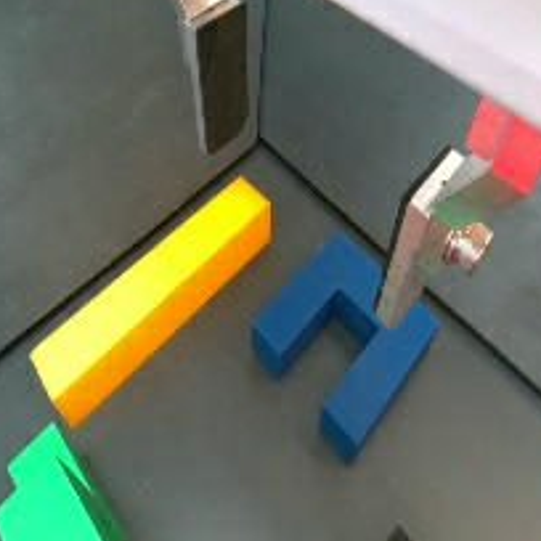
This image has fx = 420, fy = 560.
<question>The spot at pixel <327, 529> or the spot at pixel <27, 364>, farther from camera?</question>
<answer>the spot at pixel <27, 364></answer>
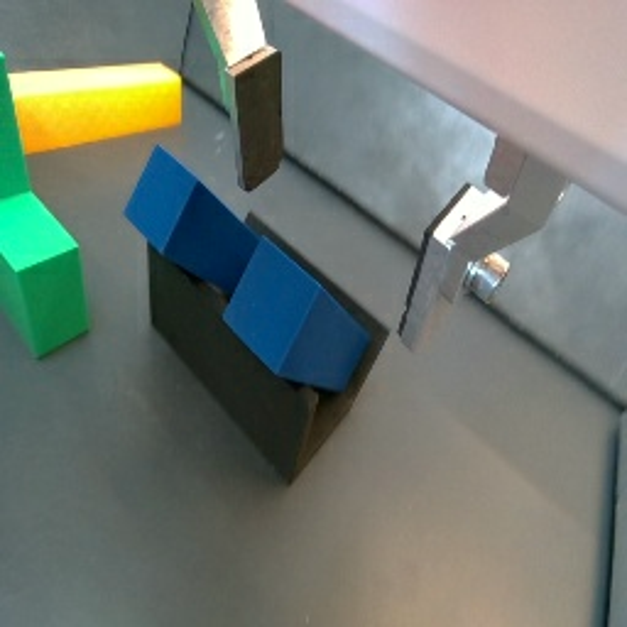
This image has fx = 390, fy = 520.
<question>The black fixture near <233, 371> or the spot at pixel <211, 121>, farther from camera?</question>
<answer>the spot at pixel <211, 121></answer>
